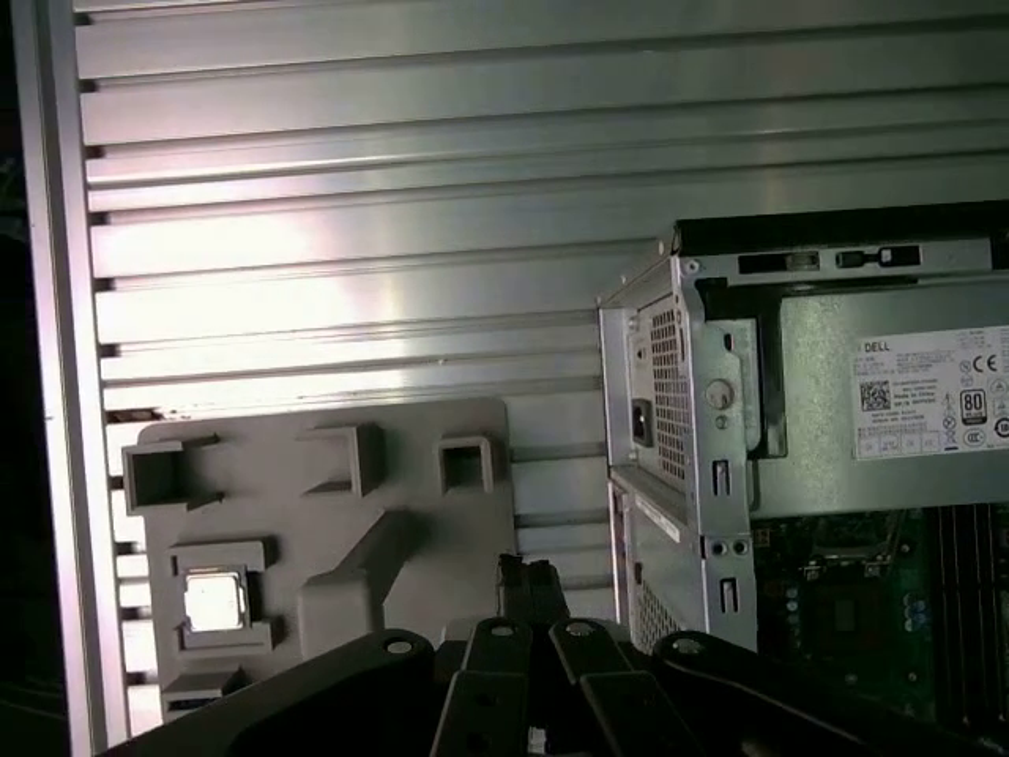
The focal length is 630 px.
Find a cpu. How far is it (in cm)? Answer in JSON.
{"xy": [213, 603], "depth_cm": 35.4}
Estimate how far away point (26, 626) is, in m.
1.23
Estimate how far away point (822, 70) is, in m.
0.36
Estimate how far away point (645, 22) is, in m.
0.36
